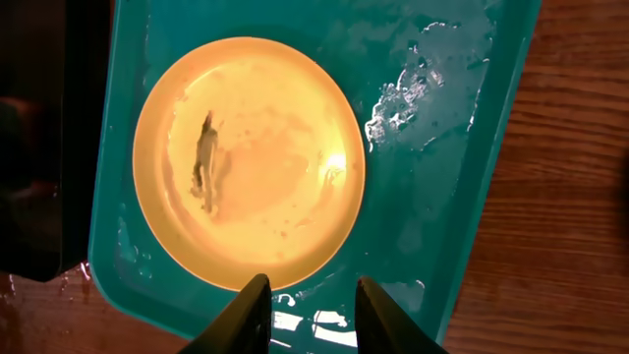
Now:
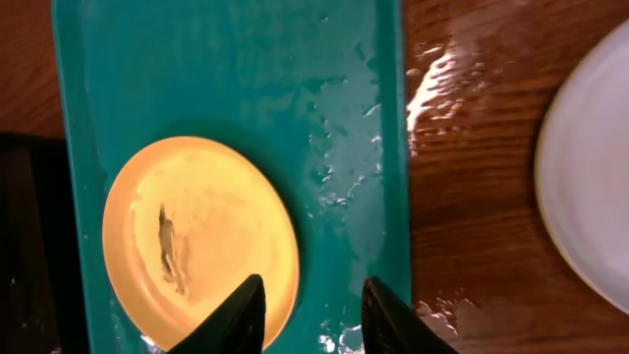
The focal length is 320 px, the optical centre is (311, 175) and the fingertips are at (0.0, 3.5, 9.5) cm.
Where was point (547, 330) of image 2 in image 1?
[586, 322]
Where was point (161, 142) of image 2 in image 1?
[231, 40]
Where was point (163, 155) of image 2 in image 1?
[228, 57]
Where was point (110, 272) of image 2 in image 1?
[135, 172]
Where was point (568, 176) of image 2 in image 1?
out of view
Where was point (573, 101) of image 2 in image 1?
out of view
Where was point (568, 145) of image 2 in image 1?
out of view
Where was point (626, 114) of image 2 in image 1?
out of view
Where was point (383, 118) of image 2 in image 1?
[488, 77]
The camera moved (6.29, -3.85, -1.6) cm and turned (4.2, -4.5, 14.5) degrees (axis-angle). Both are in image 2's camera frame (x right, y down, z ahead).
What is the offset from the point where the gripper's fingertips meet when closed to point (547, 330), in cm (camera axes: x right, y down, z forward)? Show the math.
In image 1: (586, 322)
Lens distortion: small
With the camera's turn undone = (586, 322) rotated by (-4.2, 4.5, -14.5) degrees = (678, 278)
Shift in x = 678 - 547 = 131 px
Pixels from centre = 678 - 311 = 367 px
Depth = (focal length × move right - pixels from centre × move ahead) / shift = (320 × 6.29 - 367 × (-1.6)) / 131 = (2012.8 - (-587.2)) / 131 = 2600 / 131 = 19.8 cm
Right of the camera ≈ 14.8 cm
Down from the camera ≈ 9.7 cm
From the fingertips = (right, down, depth) - fingertips = (14.8, 9.7, 19.8) - (0.0, 3.5, 9.5) = (14.8, 6.2, 10.3) cm
Between the fingers? no
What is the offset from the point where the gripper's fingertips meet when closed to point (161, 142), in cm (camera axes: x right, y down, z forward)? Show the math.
In image 1: (231, 40)
Lens distortion: small
With the camera's turn undone = (231, 40) rotated by (-4.2, 4.5, -14.5) degrees = (232, 89)
Shift in x = 232 - 161 = 71 px
Pixels from centre = 232 - 311 = -79 px
Depth = (focal length × move right - pixels from centre × move ahead) / shift = (320 × 6.29 - (-79) × (-1.6)) / 71 = (2012.8 - 126.4) / 71 = 1886.4 / 71 = 26.6 cm
Right of the camera = (x - centre x) × depth / focal length = (161 - 311) × 26.6 / 320 = -12.5 cm
Down from the camera = (y - centre y) × depth / focal length = (142 - 175) × 26.6 / 320 = -2.7 cm
From the fingertips = (right, down, depth) - fingertips = (-12.5, -2.7, 26.6) - (0.0, 3.5, 9.5) = (-12.5, -6.2, 17.1) cm
Between the fingers? no
